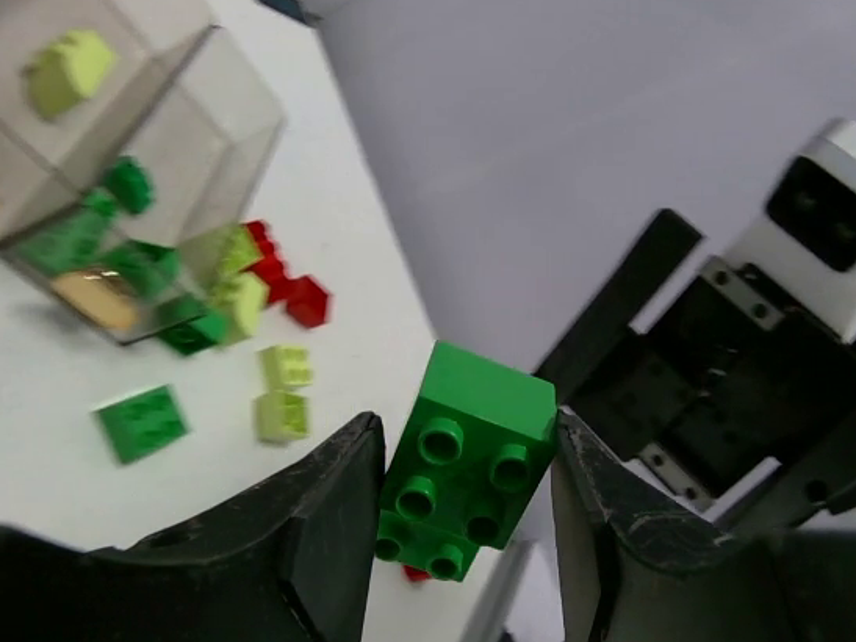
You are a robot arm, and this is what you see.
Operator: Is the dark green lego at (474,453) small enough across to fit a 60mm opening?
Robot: yep
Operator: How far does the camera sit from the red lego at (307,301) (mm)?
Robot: 505mm
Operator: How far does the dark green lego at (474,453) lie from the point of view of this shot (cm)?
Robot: 13.0cm
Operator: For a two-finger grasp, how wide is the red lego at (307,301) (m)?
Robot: 0.035m
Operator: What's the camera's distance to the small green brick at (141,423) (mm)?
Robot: 331mm
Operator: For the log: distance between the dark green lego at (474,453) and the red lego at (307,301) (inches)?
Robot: 16.1in
